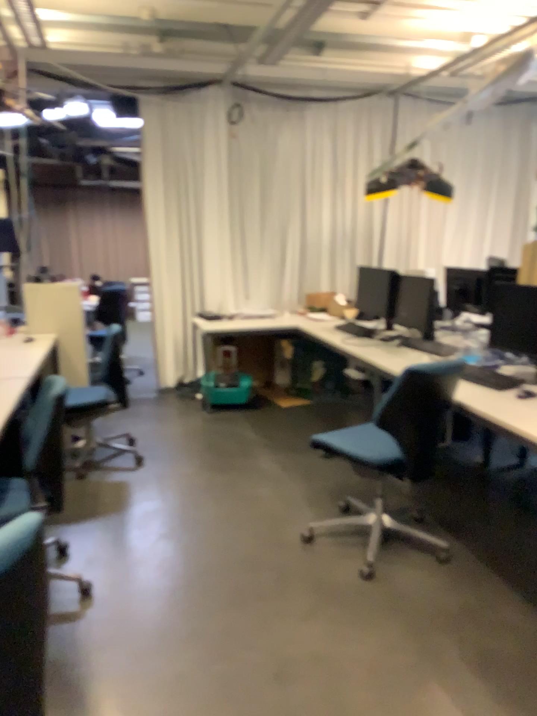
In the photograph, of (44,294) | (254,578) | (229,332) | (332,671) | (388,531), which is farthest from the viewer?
(229,332)

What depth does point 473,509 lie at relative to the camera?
319cm

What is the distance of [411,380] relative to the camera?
238 centimetres

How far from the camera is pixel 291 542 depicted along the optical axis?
9.41 ft

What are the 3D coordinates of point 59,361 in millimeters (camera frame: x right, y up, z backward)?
(-1660, -39, -4656)

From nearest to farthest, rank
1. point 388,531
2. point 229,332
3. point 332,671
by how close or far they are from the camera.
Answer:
point 332,671 < point 388,531 < point 229,332

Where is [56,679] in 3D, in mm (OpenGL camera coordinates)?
(-715, -1083, -1979)

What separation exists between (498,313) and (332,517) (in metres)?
1.43

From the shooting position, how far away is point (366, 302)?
478cm

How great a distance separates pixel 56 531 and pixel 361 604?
154 centimetres

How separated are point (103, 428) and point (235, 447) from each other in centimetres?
101

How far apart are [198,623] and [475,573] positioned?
1.23 metres

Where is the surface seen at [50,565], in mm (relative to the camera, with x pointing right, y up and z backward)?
(-977, -931, -2635)

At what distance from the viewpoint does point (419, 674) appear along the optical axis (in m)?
2.01

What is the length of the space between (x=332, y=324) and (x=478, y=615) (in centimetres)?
275

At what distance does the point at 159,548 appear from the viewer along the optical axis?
282 centimetres

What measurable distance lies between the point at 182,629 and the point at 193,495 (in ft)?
3.89

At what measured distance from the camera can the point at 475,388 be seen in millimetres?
2727

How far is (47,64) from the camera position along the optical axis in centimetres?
456

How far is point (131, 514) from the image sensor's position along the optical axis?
3.15 meters

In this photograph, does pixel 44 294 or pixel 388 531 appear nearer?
pixel 388 531
